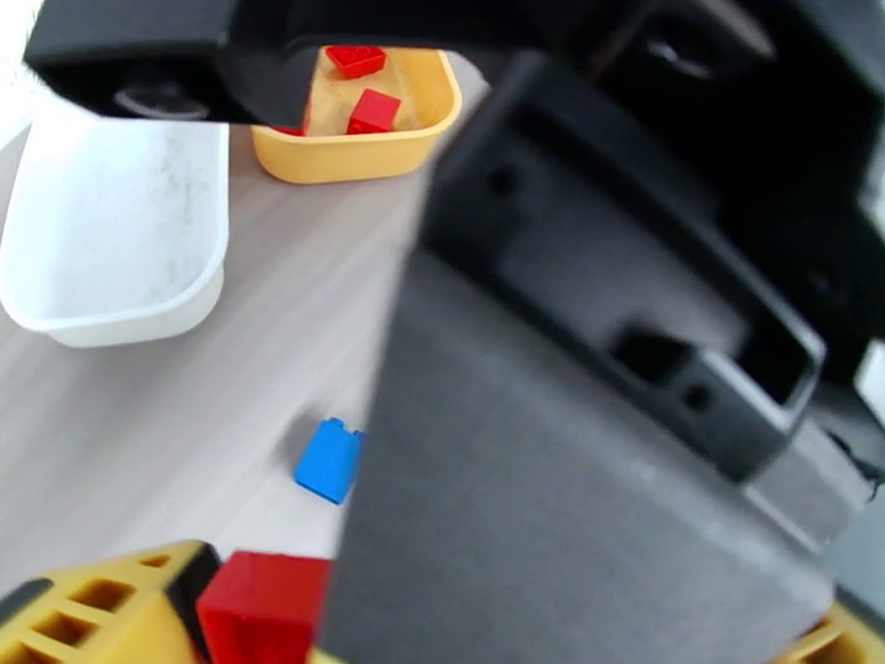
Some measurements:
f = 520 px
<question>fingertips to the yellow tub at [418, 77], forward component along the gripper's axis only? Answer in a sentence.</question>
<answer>For the fingertips to be even with the yellow tub at [418, 77], the arm must advance 15.7 inches.</answer>
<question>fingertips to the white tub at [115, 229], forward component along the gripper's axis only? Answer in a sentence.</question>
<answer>For the fingertips to be even with the white tub at [115, 229], the arm must advance 10.8 inches.</answer>
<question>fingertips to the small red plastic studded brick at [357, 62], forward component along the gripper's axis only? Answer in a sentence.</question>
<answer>For the fingertips to be even with the small red plastic studded brick at [357, 62], the arm must advance 16.8 inches.</answer>
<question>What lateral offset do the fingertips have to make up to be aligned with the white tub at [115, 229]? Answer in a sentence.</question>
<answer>The lateral offset of the white tub at [115, 229] from the gripper fingertips is 8.8 inches to the left.</answer>
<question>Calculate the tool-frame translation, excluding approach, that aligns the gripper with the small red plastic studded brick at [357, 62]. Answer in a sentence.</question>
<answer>The sideways and vertical offset from the gripper's axis to the small red plastic studded brick at [357, 62] is 2.0 inches to the left and 4.2 inches up.</answer>
